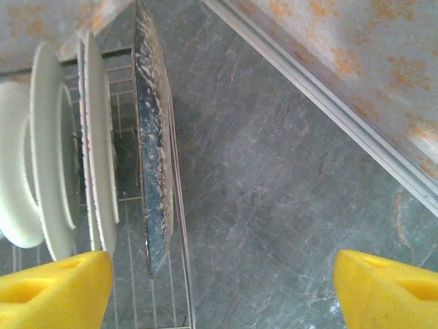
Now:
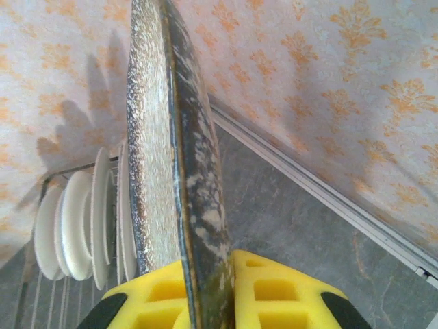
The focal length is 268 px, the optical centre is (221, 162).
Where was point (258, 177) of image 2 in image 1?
[281, 106]
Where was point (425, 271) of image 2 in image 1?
out of view
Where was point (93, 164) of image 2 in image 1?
[30, 70]
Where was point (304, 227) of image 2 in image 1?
[338, 178]
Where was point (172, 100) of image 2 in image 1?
moved
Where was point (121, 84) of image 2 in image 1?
out of view
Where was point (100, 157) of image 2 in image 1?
[41, 61]
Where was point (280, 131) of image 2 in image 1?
[321, 42]
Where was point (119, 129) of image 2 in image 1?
[70, 11]
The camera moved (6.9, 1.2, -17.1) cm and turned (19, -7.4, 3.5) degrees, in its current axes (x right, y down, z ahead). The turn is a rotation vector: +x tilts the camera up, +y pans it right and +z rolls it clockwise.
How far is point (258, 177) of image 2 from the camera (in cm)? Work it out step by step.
Same point in image 1: (281, 106)
Lens distortion: small
Corrected for the turn = (281, 106) rotated by (-19, 7.4, -3.5) degrees = (317, 191)
Disparity in x = 317 - 258 = 59 px
Pixels from centre = 317 - 221 = 96 px
Depth = (focal length * move right - pixels from centre * move ahead) / disparity = (268 * 6.9 - 96 * (-17.1)) / 59 = (1849.2 - (-1641.6)) / 59 = 3490.8 / 59 = 59.2 cm
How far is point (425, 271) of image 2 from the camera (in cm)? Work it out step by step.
Same point in image 1: out of view, so can't triangulate
Depth: about 44.9 cm
